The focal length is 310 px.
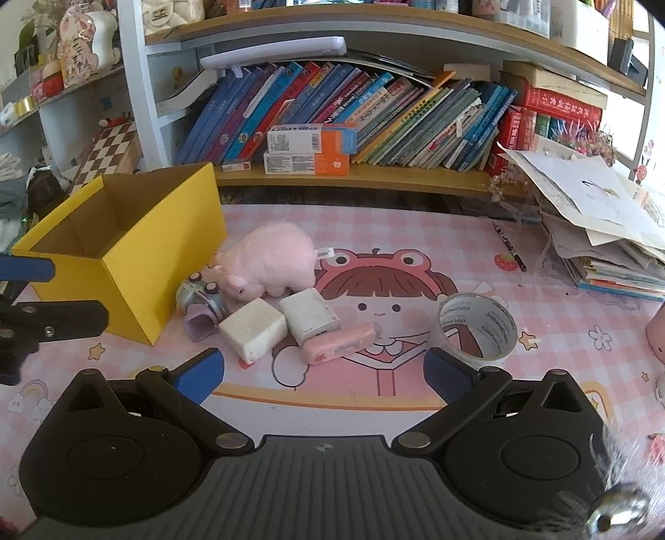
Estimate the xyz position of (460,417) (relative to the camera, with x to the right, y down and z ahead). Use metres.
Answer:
(0.032, 0.033, 0.063)

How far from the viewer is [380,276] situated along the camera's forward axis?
36.7 centimetres

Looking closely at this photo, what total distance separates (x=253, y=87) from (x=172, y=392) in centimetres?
54.0

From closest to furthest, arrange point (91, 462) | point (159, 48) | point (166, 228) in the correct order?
point (91, 462), point (166, 228), point (159, 48)

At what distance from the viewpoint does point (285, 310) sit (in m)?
0.298

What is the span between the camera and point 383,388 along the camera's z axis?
25.7cm

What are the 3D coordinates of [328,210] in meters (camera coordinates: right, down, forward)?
(0.010, -0.107, 0.492)

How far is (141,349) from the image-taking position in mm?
289

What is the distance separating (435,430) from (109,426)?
0.239 feet

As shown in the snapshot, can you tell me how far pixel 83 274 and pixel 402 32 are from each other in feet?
1.902

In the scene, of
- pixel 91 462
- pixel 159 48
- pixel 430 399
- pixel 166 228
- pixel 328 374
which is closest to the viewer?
pixel 91 462

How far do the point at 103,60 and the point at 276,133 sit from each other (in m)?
0.377

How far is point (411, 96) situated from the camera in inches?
17.63

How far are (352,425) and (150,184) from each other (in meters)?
0.422

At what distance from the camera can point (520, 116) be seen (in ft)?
1.387

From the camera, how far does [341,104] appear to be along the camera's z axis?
465 millimetres

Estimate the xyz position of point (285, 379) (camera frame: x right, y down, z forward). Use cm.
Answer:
(-3.3, 9.2, 26.7)

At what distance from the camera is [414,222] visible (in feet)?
1.498

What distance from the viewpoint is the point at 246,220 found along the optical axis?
1.564 ft

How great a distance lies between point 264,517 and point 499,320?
0.966 ft

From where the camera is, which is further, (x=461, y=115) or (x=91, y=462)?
(x=461, y=115)

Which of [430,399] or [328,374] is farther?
[328,374]

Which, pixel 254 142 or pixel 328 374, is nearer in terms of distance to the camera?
pixel 328 374
